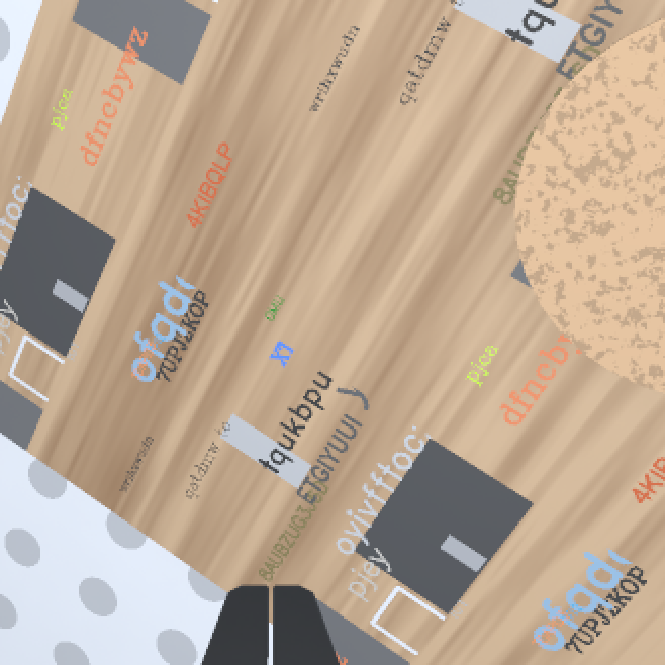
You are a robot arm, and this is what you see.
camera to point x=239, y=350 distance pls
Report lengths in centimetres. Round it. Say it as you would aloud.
Twenty-eight centimetres
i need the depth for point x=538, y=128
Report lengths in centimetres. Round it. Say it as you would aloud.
Twenty-two centimetres
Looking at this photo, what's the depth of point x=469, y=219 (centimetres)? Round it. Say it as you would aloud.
Twenty-four centimetres
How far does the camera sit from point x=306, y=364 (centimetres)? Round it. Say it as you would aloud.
Twenty-seven centimetres
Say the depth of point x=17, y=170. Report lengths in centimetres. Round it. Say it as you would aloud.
Twenty-eight centimetres
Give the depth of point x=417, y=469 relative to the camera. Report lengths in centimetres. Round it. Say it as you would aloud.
Twenty-seven centimetres
